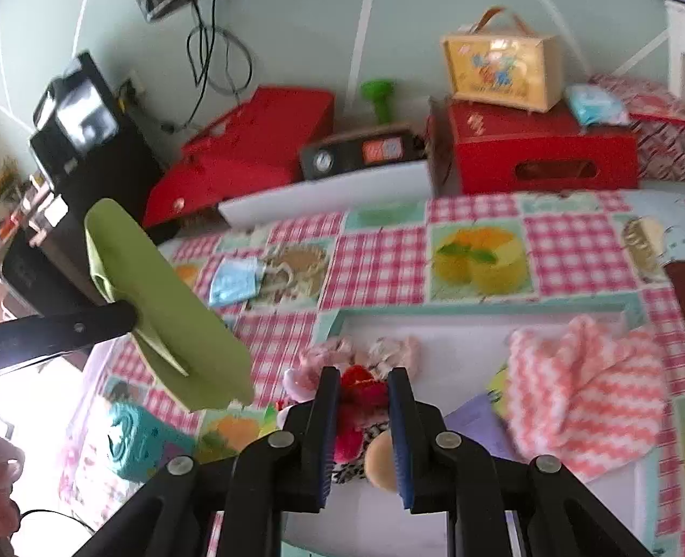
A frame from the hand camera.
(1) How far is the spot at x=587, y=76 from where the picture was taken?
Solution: 47.0 centimetres
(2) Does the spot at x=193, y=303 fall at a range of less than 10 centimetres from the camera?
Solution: No
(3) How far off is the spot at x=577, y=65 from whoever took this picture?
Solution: 46.5 centimetres
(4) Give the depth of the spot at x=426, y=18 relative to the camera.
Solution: 50.9 centimetres
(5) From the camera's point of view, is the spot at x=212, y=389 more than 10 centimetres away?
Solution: Yes
